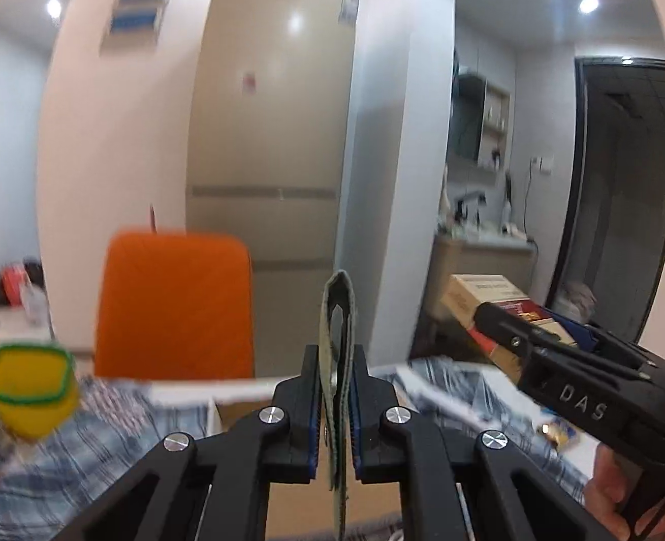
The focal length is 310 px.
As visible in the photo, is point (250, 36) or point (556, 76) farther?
point (556, 76)

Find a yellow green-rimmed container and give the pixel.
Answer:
[29,390]

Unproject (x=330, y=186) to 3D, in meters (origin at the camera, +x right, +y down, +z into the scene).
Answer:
(-0.005, -0.282, 1.032)

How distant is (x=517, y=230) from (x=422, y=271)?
91.1 centimetres

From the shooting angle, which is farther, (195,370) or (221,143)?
(221,143)

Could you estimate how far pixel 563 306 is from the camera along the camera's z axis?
1907 millimetres

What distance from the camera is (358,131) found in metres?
1.477

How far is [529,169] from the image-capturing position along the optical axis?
69.00 inches

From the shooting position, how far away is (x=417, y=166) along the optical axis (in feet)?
3.929

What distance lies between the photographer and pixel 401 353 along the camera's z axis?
1.512 m

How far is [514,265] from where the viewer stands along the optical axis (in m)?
1.580

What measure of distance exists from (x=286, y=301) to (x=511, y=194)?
177.4cm

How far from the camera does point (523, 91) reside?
167.2 cm

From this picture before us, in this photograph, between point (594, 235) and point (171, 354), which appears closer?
point (171, 354)

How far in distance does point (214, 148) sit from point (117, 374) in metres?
0.689

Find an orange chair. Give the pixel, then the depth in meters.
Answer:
(175, 305), 0.559 meters

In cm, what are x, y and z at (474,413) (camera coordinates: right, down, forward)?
(20.3, 20.4, 38.0)

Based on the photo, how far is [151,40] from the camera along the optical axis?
989mm

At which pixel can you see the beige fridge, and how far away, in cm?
(276, 132), 90.8 cm

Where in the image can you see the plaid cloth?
(29, 478)

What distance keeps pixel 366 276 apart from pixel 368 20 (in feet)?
4.599
